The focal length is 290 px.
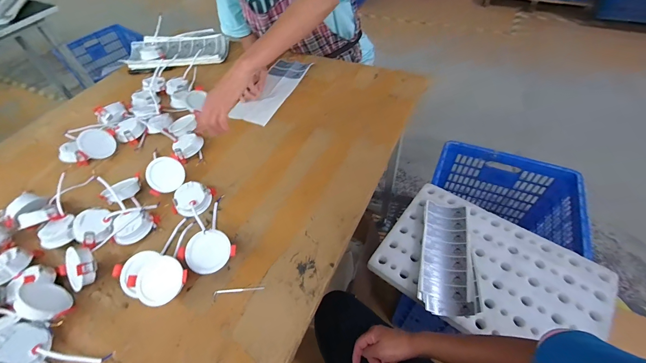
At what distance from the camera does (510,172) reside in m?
1.15

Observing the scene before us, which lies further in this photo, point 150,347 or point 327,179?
point 327,179

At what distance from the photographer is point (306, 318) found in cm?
44.8

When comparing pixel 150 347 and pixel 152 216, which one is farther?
pixel 152 216

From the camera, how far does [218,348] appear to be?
0.43 m

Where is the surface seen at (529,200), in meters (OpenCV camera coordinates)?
(0.856, 0.078, 1.209)

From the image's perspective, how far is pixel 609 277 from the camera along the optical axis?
773 mm

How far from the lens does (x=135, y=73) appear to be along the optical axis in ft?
3.06

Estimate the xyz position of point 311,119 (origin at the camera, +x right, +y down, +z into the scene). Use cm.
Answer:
(-2.8, -15.6, 73.4)

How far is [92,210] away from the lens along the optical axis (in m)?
0.57

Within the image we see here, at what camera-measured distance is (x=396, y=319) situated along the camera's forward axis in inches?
40.98

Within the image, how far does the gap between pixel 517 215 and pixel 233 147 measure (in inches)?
49.45

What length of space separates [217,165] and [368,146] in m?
0.34

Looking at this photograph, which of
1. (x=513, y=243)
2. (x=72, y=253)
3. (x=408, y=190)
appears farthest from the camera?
(x=408, y=190)

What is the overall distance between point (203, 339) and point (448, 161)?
1.12 metres

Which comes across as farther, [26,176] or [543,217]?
[543,217]

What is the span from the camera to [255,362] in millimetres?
414

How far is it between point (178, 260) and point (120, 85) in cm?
71.9

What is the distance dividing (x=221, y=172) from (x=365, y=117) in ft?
1.18

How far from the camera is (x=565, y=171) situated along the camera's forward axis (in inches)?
41.22

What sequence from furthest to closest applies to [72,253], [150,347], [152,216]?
[152,216]
[72,253]
[150,347]

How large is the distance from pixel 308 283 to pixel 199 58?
0.76 meters

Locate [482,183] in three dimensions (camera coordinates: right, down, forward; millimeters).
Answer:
(681, 10, 1247)
